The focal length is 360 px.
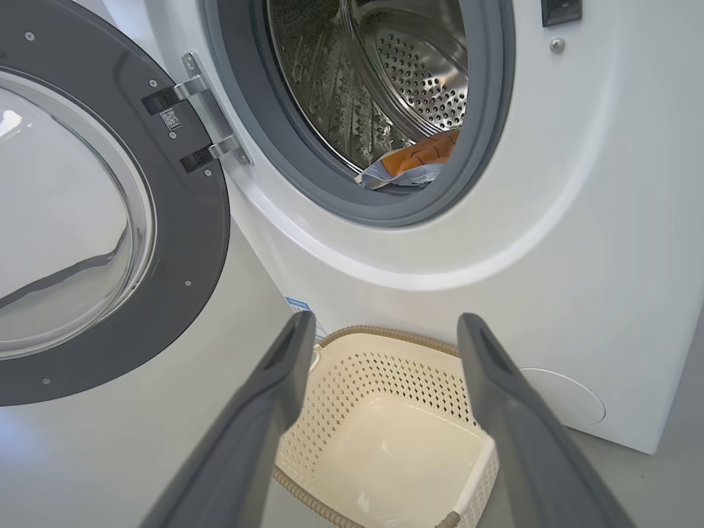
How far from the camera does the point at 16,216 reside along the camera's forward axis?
0.36 metres

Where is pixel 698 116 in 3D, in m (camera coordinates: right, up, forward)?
(0.178, 0.076, 0.167)

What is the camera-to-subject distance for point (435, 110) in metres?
0.61

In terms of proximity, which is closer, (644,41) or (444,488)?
(644,41)

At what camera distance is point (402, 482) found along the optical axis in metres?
0.46

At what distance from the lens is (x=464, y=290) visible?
0.36m

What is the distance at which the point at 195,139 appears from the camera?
444mm

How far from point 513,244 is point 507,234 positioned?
0.034 ft

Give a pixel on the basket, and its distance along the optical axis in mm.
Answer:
(375,381), 560 mm

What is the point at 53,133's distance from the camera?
14.12 inches

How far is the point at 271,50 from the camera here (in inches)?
16.52

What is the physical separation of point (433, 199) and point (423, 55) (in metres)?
0.38

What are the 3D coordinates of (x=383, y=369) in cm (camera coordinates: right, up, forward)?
(4.8, -15.9, 54.0)

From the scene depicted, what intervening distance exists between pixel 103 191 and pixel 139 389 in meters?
0.57

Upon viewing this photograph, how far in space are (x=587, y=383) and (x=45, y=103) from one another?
0.60 metres

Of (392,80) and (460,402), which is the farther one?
(392,80)

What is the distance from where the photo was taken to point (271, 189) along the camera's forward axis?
1.636 ft
